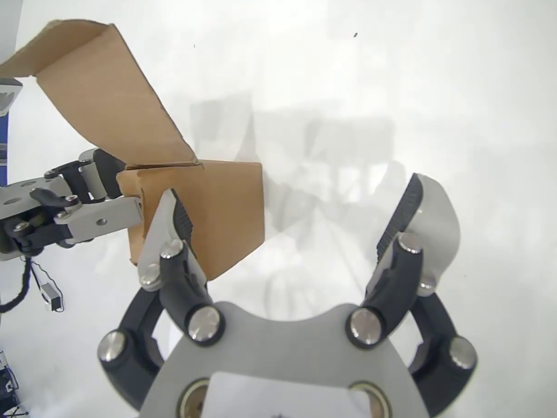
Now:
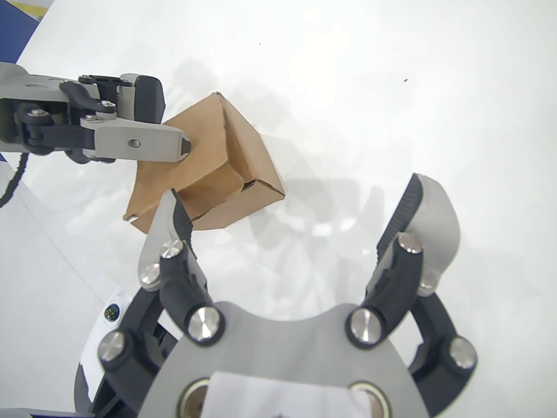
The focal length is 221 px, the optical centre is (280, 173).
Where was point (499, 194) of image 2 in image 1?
[492, 139]
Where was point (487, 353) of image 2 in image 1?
[507, 316]
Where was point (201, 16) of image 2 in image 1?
[131, 34]
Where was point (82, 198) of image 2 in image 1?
[101, 245]
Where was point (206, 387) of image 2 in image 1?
on the gripper
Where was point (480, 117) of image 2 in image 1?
[453, 49]
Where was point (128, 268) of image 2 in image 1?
hidden
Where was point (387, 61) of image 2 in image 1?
[327, 14]
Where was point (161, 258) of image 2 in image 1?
on the gripper
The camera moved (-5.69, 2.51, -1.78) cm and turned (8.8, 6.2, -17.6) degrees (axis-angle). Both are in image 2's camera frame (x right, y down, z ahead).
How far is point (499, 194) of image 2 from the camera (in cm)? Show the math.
In image 1: (492, 139)
Lens distortion: too large to triangulate
Estimated depth ~ 17.9 cm
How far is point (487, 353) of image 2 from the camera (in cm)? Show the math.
In image 1: (507, 316)
Lens distortion: too large to triangulate
Estimated depth ~ 15.8 cm
